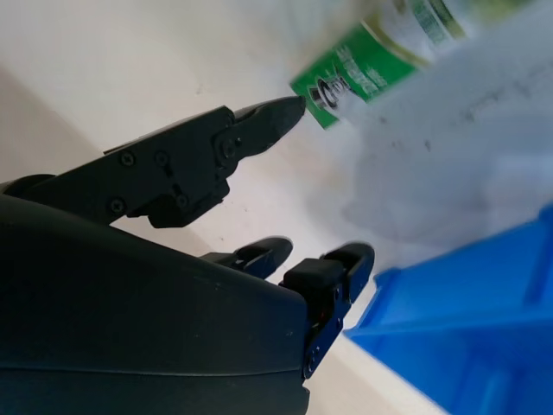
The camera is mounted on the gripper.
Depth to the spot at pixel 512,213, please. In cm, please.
21.7 centimetres
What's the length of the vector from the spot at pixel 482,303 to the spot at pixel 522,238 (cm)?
5.4 centimetres
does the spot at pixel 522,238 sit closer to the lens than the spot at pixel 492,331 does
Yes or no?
yes
